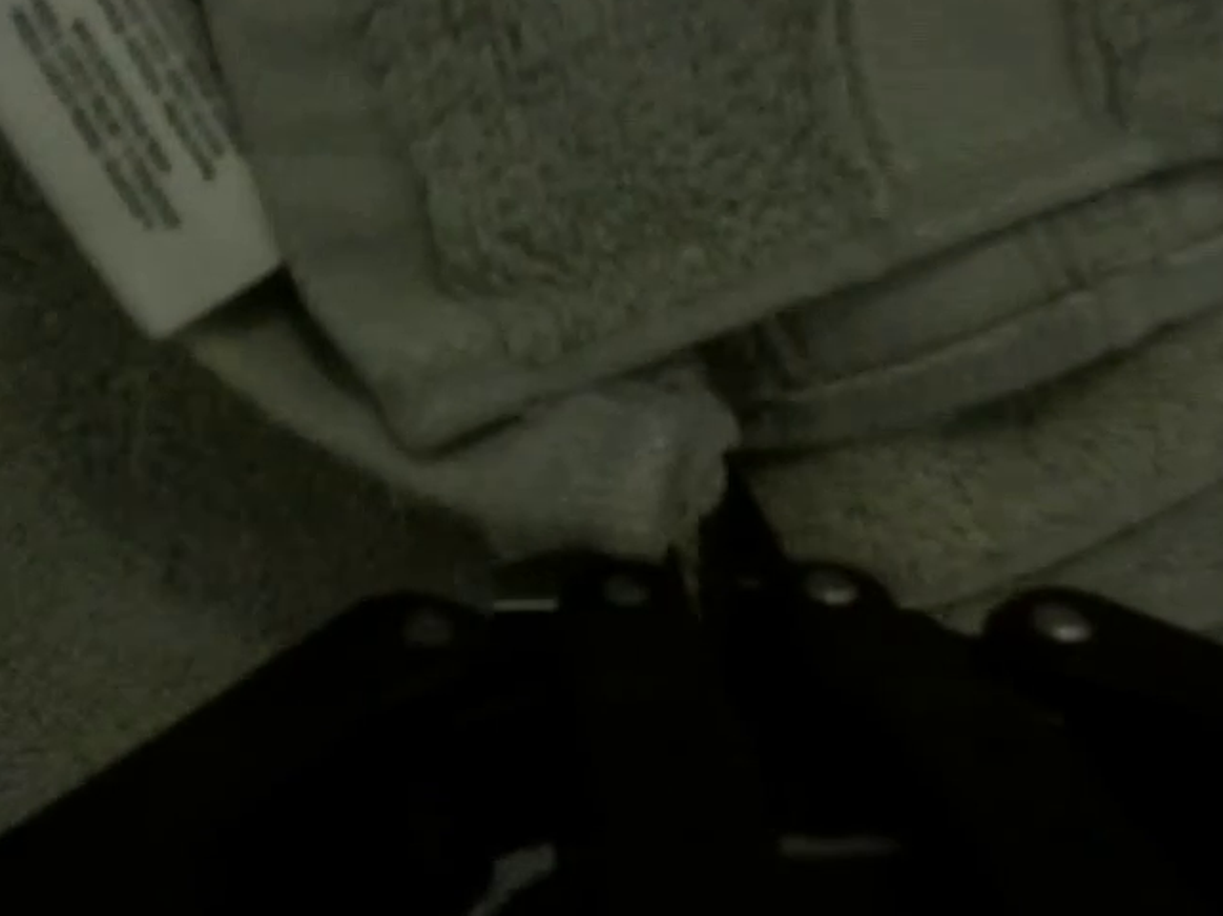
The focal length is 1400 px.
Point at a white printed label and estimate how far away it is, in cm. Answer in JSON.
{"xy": [86, 90], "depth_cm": 14.8}
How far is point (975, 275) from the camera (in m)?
0.162
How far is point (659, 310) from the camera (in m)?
0.156
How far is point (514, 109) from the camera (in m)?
0.151
